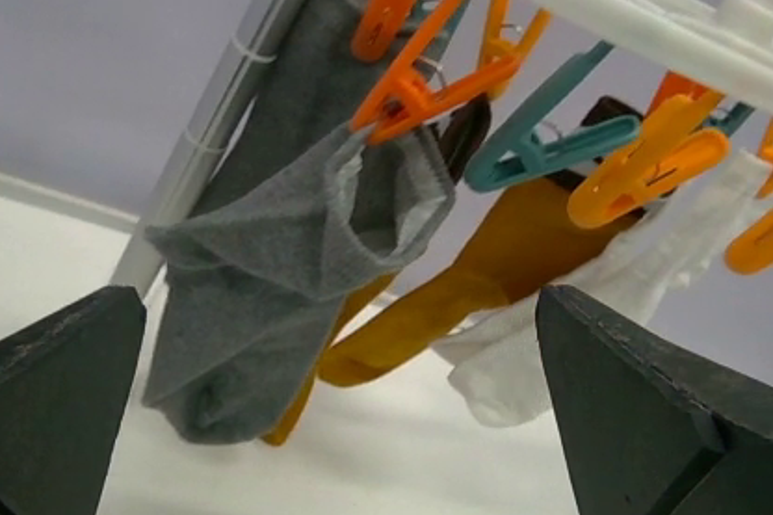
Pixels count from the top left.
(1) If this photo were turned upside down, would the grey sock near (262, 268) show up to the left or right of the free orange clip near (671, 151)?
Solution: right
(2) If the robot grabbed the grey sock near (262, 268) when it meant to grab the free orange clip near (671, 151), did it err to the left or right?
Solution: left
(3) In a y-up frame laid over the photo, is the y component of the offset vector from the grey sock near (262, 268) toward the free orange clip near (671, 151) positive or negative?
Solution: positive
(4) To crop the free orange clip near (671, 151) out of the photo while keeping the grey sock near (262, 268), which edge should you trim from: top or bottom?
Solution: top
